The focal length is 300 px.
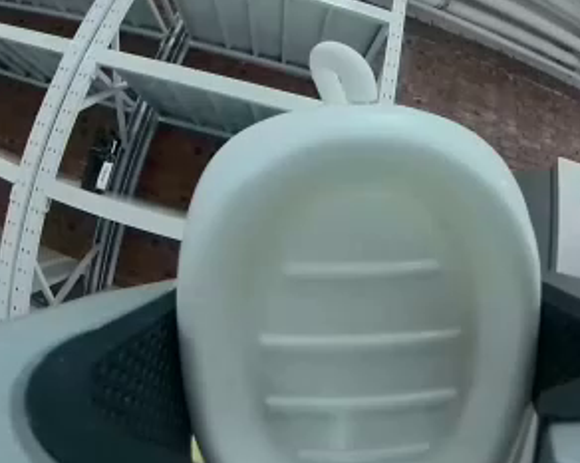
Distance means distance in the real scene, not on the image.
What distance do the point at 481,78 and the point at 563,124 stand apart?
81.5 cm

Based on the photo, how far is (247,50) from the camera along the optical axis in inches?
49.45

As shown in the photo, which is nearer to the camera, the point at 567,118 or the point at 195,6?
the point at 195,6

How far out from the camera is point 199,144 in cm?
132.7

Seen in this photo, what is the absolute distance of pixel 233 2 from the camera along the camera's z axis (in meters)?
0.898

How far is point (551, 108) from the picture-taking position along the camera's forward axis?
1487mm

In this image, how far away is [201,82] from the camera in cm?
74.5

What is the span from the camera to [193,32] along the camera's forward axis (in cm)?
119.0

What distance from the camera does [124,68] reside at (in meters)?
0.737

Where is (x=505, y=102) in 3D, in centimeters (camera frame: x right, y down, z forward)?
(137.1, -75.1, 145.5)

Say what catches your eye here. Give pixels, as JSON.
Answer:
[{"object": "soap dish", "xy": [360, 366]}]

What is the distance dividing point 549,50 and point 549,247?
1.386m

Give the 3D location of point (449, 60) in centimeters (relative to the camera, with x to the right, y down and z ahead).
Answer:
(95.8, -99.5, 141.4)

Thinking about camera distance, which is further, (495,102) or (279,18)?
(495,102)

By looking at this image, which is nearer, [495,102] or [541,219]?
[541,219]

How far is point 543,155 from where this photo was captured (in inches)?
59.00

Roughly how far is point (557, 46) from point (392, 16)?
5.113 feet

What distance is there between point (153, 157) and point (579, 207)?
6.192ft
